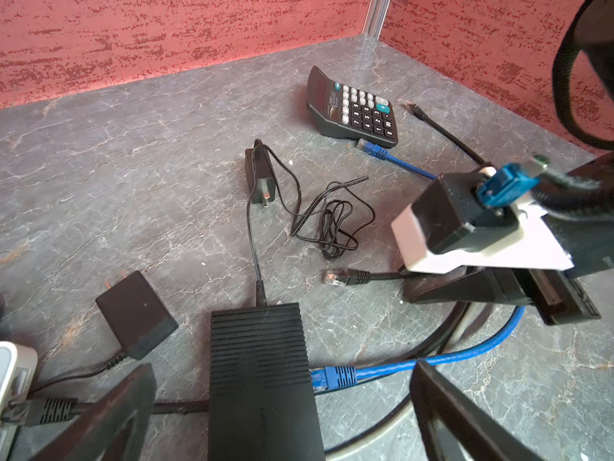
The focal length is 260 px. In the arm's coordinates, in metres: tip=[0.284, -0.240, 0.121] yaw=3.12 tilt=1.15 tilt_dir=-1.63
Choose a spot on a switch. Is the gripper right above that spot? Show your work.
Switch: at (259, 359)
Spot straight below the gripper: (268, 410)
Error right in the image ~ -0.007 m
Error up in the image ~ 0.027 m
Image right, in the arm's axes = (cos(yaw), sin(yaw)) = (cos(3.12), sin(3.12)) = (-1.000, 0.022)
Image up, in the arm's axes = (-sin(yaw), cos(yaw)) = (-0.022, -1.000)
Move = error right * image right + error up * image up = -0.007 * (-1.000, 0.022) + 0.027 * (-0.022, -1.000) = (0.006, -0.027) m
Goal = tip + move = (0.284, -0.240) + (0.006, -0.027) = (0.290, -0.267) m
Length of the move = sqrt(0.006**2 + (-0.027)**2) = 0.028 m
Lined up (within 0.02 m)? 0.028 >= 0.02, so no
